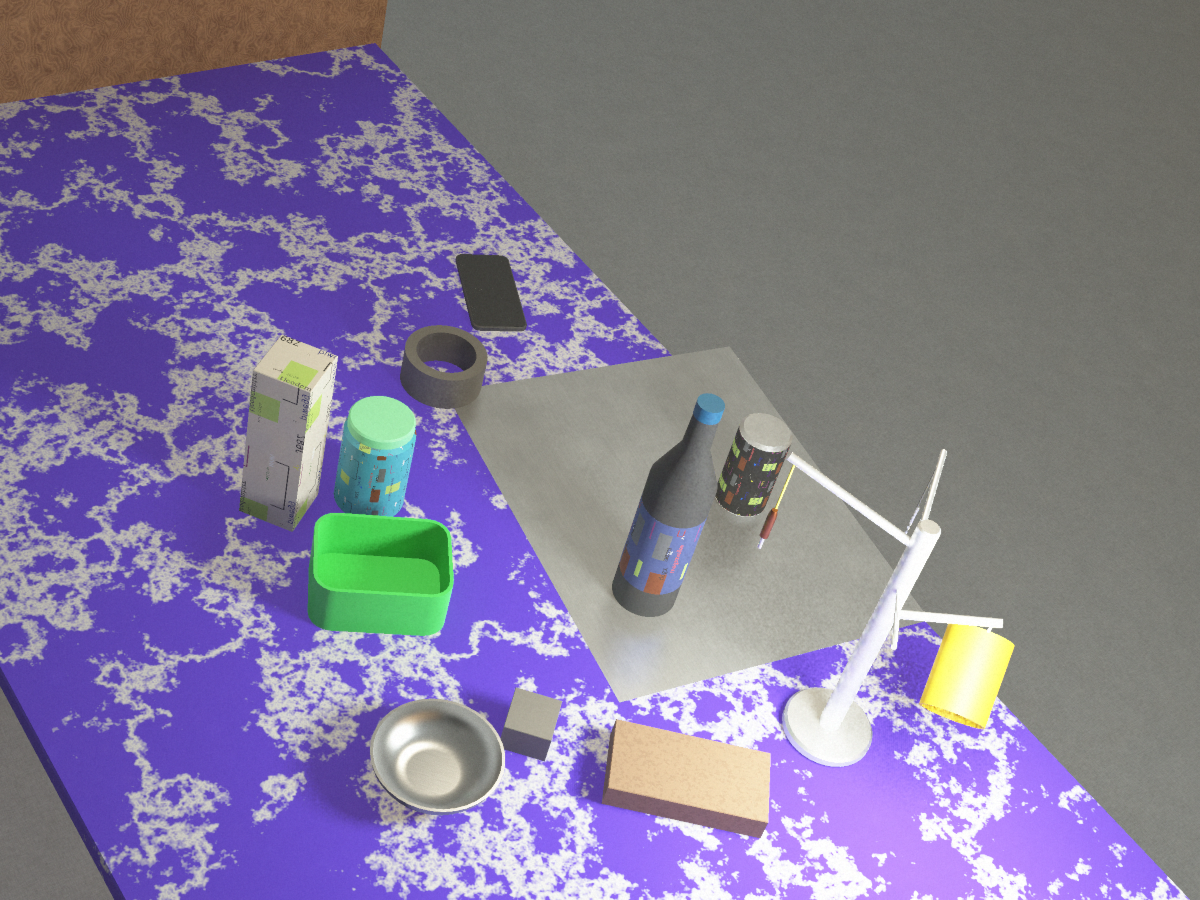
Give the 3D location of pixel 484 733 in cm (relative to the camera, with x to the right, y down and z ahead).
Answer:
(-11.8, 29.0, 169.0)

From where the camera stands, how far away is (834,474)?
3434 mm

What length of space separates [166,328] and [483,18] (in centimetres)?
261.7

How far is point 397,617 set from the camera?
177.1cm

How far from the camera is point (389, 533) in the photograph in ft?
6.028

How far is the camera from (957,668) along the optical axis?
1.660 metres

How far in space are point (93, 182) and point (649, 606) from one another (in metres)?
0.986

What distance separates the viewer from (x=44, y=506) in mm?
1812

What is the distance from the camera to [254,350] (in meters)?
2.065

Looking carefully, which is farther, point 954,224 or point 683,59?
point 683,59

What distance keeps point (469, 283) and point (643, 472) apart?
0.389 m

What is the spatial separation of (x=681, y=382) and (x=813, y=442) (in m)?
1.339

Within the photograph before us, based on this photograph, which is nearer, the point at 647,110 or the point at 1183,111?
the point at 647,110

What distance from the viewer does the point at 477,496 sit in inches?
77.44

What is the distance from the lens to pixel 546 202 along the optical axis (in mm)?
3909

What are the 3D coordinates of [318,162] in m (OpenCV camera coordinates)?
(-0.406, -0.415, 2.379)

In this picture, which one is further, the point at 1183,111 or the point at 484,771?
the point at 1183,111
